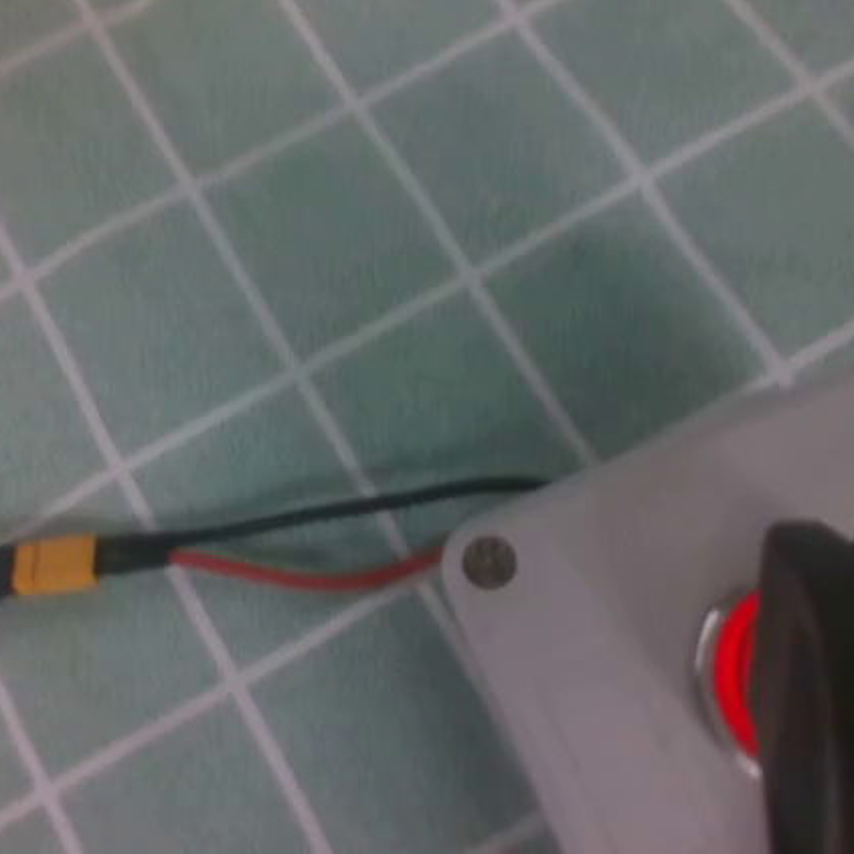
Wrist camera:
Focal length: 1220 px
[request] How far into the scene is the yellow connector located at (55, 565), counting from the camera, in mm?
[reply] 230 mm
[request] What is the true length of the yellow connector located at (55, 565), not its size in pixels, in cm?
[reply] 1.5 cm
